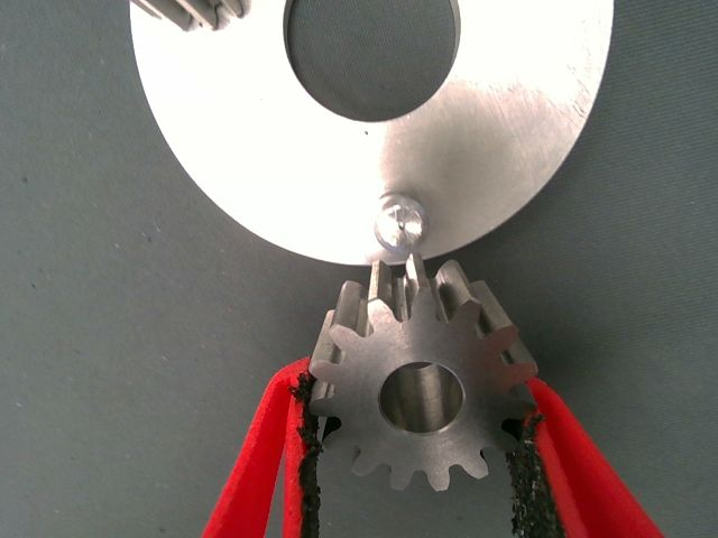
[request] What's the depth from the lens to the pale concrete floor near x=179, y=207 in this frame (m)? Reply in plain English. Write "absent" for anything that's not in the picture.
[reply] absent
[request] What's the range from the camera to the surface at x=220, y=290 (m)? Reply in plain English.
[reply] Its depth is about 0.146 m.
